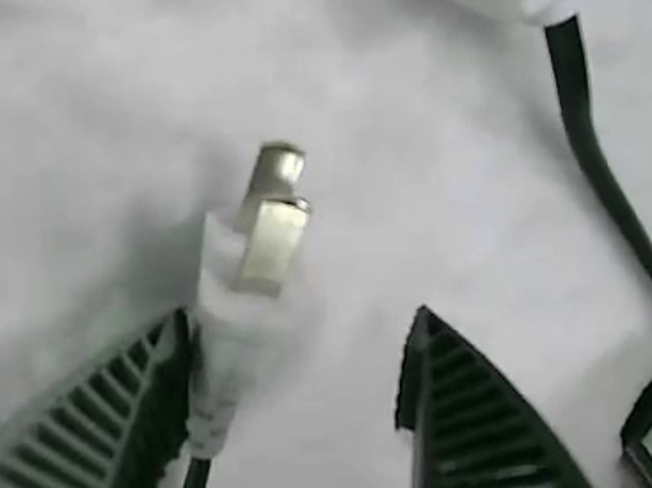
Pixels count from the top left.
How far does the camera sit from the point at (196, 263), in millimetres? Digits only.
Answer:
119
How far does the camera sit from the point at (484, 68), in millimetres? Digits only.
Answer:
124
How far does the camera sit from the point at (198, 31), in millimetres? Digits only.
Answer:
99
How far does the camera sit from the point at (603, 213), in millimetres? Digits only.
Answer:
156
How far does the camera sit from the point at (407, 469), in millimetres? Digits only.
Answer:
173
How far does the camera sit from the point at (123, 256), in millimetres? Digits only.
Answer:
112
